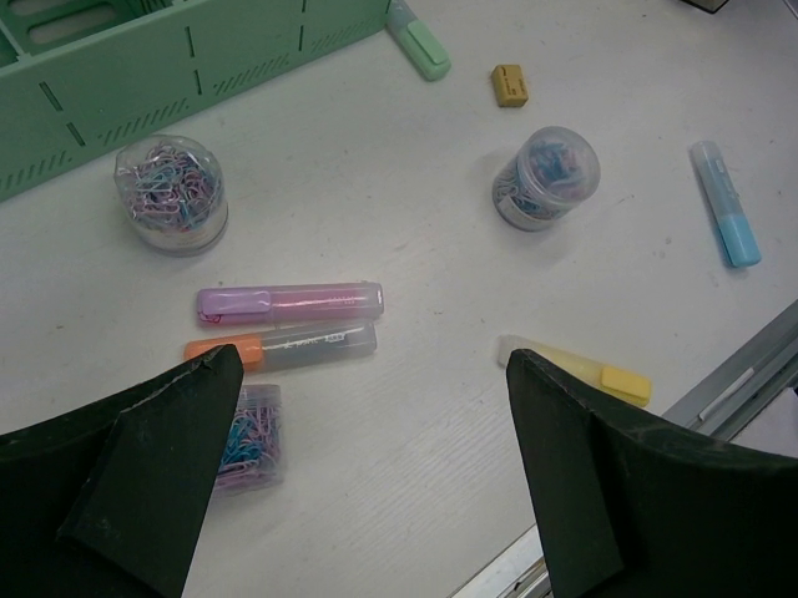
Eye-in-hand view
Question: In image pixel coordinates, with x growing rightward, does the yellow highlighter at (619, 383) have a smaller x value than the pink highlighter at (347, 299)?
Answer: No.

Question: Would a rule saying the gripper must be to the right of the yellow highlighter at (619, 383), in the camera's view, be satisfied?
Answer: No.

